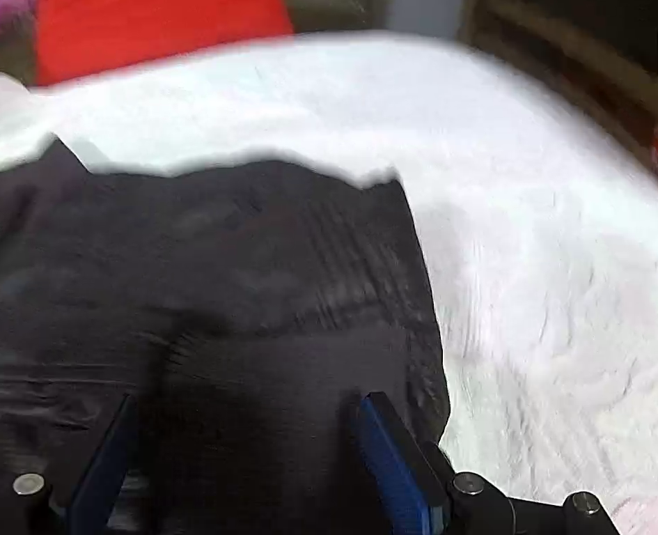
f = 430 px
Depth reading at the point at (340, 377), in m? approx. 0.133 metres
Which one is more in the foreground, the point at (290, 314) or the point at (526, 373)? the point at (290, 314)
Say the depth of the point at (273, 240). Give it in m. approx. 0.173 metres
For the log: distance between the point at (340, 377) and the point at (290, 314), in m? approx. 0.030 metres
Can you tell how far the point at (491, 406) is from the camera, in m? approx. 0.172 metres
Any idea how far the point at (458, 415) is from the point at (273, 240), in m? approx. 0.108 metres
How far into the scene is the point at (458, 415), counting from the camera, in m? approx. 0.170 metres
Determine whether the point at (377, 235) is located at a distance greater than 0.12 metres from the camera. yes
